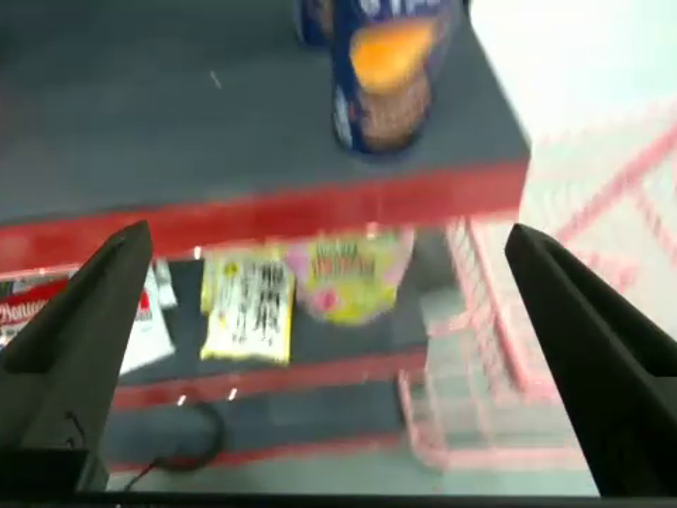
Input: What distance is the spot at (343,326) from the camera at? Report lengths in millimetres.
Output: 710 millimetres
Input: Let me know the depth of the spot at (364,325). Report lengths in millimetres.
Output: 711 millimetres
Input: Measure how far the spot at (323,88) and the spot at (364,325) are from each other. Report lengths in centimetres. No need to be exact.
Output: 42 centimetres
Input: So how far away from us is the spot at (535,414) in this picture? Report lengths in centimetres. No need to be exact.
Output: 113 centimetres
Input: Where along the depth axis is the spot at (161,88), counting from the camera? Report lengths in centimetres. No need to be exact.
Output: 38 centimetres
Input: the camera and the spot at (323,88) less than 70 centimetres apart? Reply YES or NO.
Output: YES
